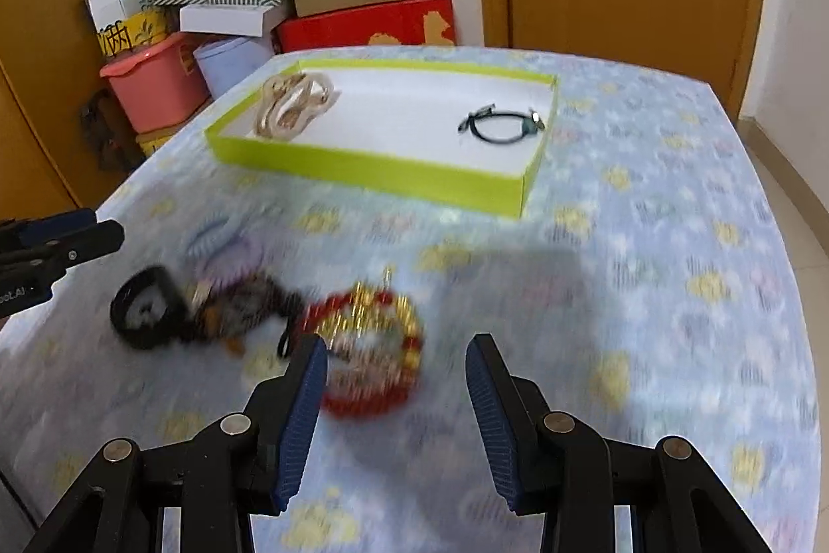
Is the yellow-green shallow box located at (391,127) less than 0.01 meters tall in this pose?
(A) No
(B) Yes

A

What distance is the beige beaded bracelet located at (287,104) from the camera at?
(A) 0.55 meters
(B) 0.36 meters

B

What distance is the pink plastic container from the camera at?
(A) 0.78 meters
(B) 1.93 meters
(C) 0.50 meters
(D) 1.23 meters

A

